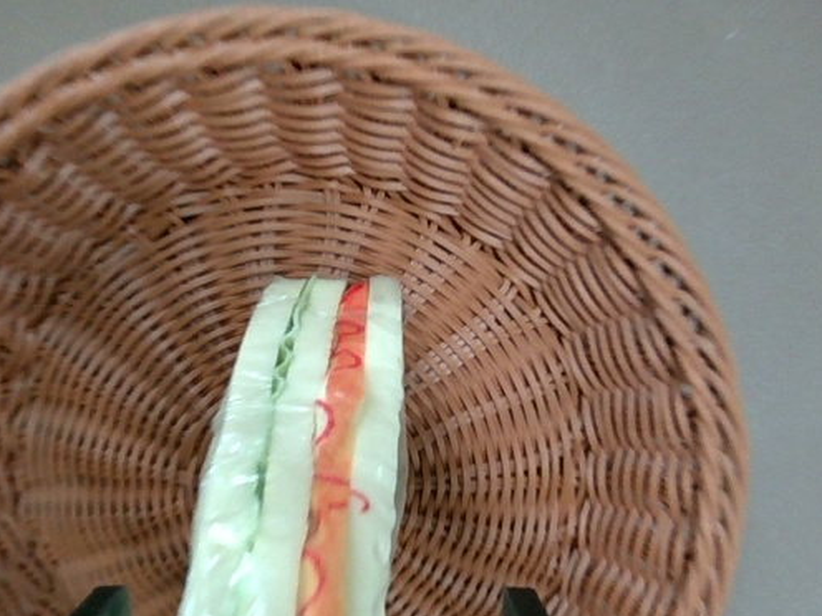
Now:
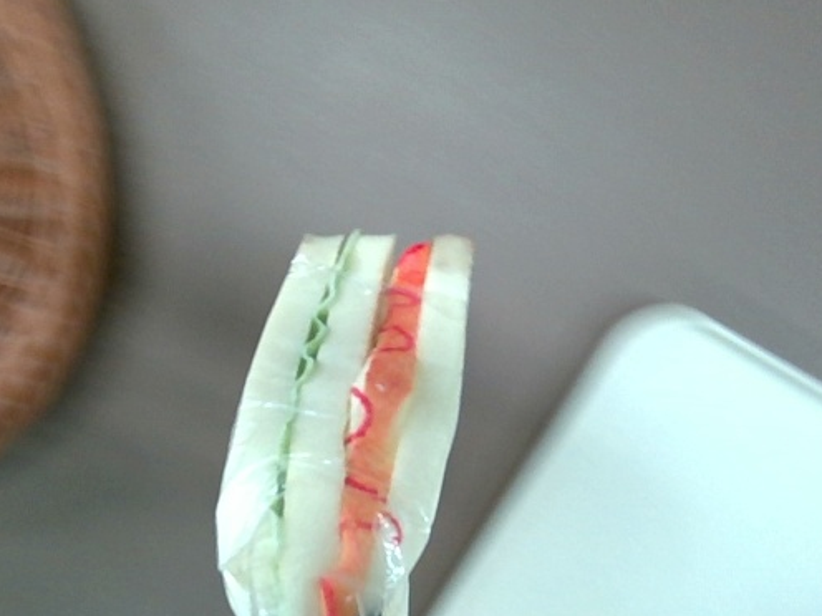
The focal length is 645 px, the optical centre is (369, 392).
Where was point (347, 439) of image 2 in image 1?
moved
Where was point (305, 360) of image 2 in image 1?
moved
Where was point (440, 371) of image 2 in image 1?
moved
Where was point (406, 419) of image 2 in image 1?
moved
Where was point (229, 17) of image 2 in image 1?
[814, 506]
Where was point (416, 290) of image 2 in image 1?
moved
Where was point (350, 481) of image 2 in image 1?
moved
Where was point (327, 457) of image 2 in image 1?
moved
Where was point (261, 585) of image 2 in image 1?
moved
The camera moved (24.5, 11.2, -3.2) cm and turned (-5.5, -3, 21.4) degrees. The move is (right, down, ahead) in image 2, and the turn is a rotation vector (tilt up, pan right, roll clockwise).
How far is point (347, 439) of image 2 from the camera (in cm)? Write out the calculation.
In image 1: it moved, so can't triangulate
Depth ≈ 13.5 cm
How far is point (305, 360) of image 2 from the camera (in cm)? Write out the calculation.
In image 1: it moved, so can't triangulate
Depth ≈ 14.4 cm
